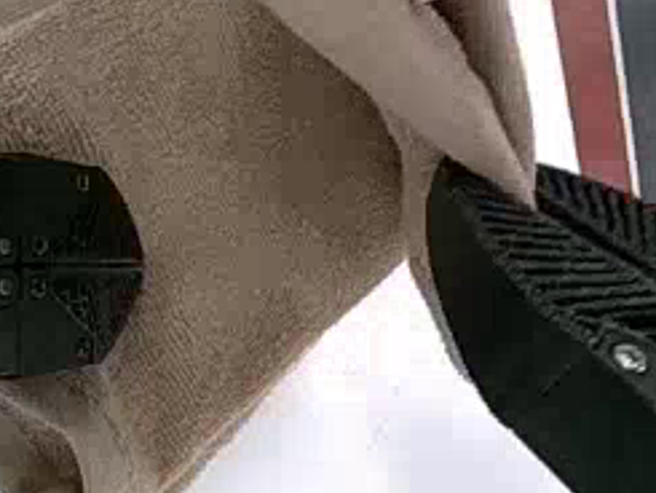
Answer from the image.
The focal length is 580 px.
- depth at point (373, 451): 1ft
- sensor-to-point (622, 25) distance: 9ft
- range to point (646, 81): 10ft
